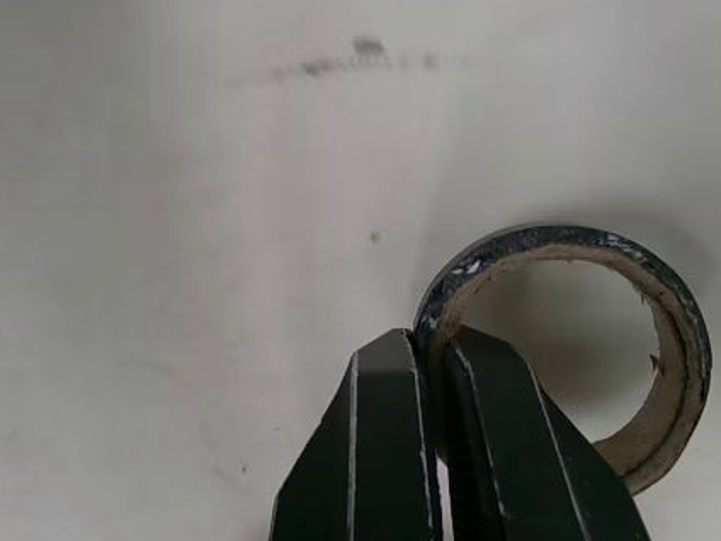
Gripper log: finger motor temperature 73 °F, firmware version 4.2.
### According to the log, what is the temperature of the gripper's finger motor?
73 °F

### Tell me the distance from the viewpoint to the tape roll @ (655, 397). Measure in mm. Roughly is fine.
101

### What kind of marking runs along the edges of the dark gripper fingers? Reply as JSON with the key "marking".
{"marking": "thin pale lines"}

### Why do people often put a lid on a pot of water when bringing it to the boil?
A lid traps heat and steam, so the water boils faster.

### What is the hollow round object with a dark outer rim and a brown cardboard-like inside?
a roll of tape

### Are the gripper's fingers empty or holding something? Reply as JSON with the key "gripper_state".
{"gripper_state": "holding something"}

